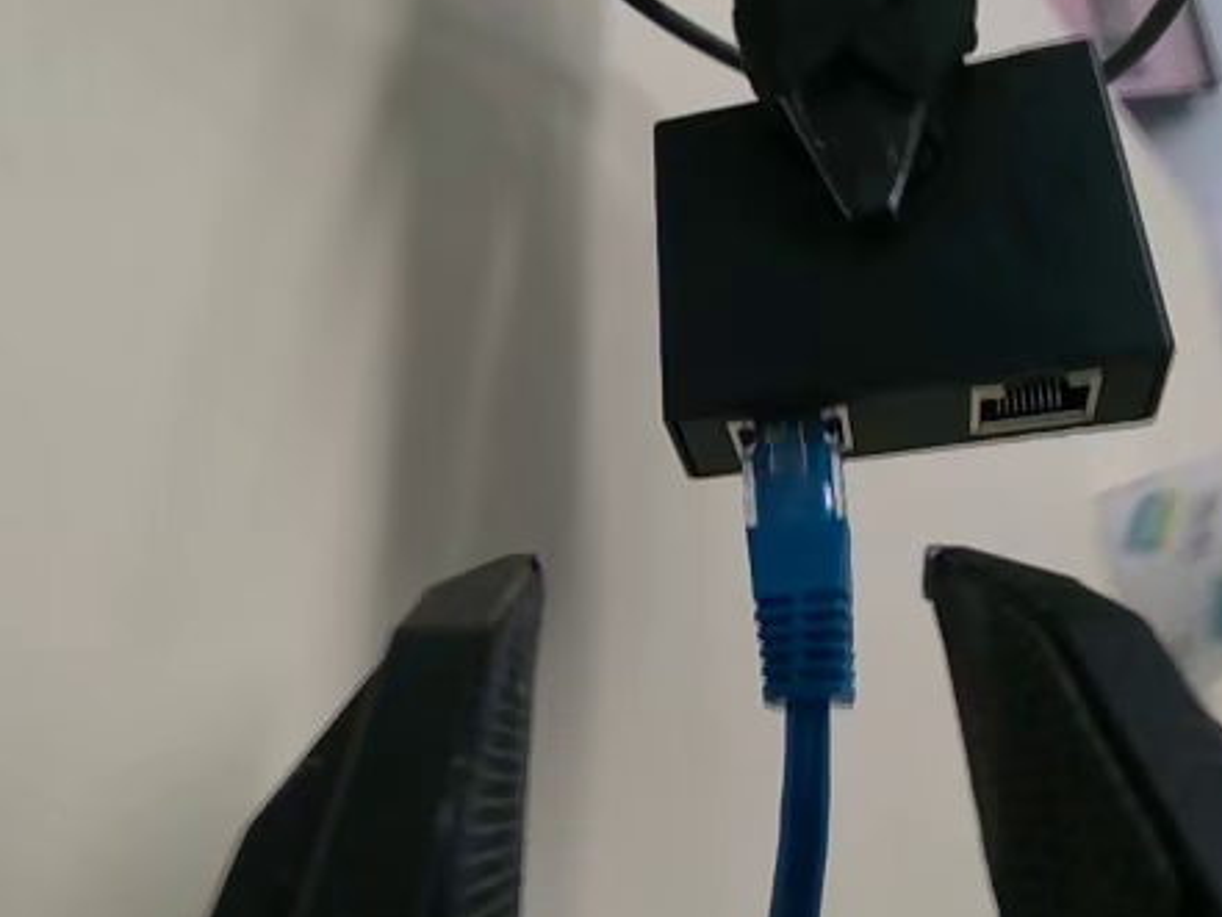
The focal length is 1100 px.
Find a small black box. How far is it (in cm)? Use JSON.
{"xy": [996, 314], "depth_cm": 12.7}
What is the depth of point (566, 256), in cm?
23.9
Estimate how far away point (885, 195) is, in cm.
12.9
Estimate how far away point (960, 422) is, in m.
0.133
